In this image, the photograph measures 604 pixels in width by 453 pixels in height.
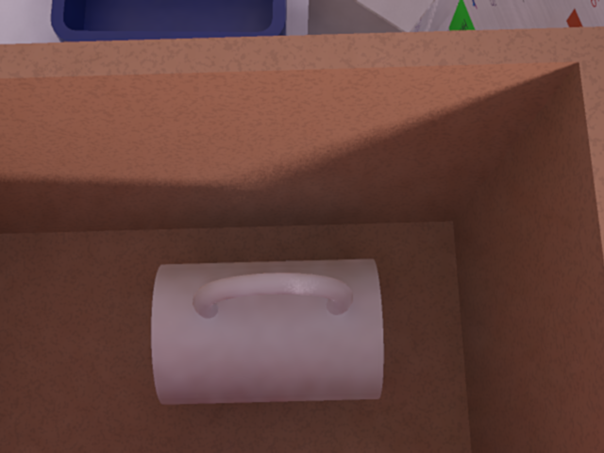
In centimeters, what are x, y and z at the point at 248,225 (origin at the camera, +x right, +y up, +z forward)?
(-3.2, 0.1, 47.1)

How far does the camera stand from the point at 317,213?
1.477 ft

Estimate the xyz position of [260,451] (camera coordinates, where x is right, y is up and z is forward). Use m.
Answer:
(-0.024, -0.127, 0.444)

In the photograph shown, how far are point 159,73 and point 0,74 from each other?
2.11 inches

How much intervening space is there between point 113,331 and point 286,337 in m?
0.126

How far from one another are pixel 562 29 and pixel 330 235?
22.9cm

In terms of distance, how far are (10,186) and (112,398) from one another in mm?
141

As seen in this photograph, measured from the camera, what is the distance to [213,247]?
472 mm

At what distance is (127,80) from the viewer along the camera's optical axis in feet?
0.883

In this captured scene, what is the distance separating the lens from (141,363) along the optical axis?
455 millimetres

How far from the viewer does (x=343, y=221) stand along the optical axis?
469 millimetres

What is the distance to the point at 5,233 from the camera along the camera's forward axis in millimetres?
473

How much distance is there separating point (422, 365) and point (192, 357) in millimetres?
143

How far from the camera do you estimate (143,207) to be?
42.5cm

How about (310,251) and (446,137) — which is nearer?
(446,137)

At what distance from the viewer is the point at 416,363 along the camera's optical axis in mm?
457

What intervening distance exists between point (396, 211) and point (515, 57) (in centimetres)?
19.2

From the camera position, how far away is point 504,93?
0.291 metres

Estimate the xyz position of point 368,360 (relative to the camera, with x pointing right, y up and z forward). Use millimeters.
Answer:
(33, -66, 389)
